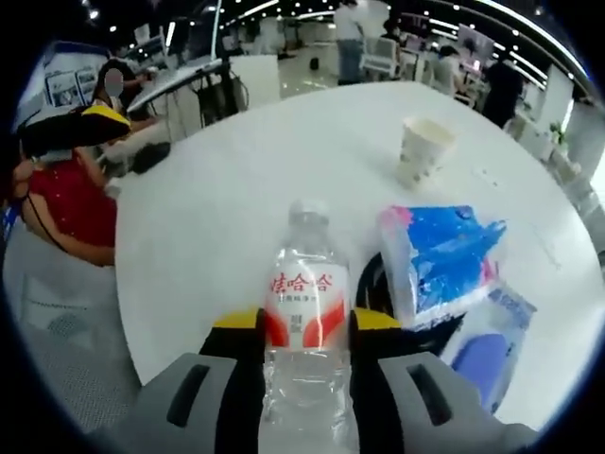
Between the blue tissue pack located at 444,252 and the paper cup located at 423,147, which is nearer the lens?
Pretty sure it's the blue tissue pack.
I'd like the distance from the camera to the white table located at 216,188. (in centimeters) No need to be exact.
Maybe 25 centimeters.
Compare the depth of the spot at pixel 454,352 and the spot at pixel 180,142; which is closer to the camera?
It looks like the spot at pixel 454,352 is nearer.
